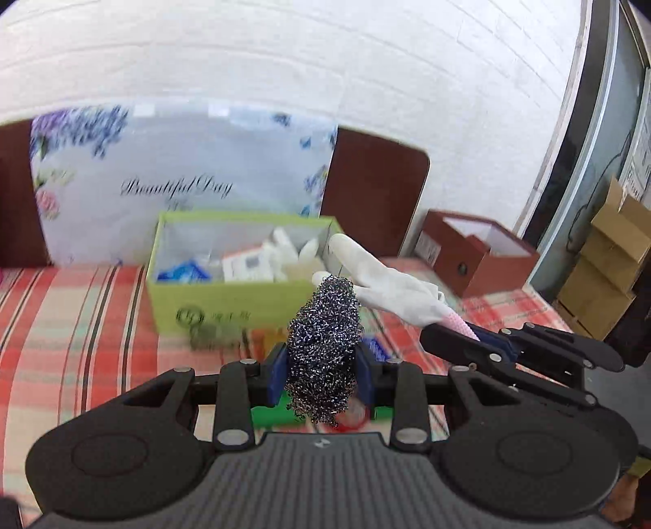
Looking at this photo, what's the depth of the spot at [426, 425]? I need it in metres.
0.064
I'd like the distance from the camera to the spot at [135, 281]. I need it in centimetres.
39.4
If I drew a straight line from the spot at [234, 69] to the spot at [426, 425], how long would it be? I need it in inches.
17.8
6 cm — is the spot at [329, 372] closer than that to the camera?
No
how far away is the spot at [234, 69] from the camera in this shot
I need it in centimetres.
34.2
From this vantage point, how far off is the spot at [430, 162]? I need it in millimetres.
557
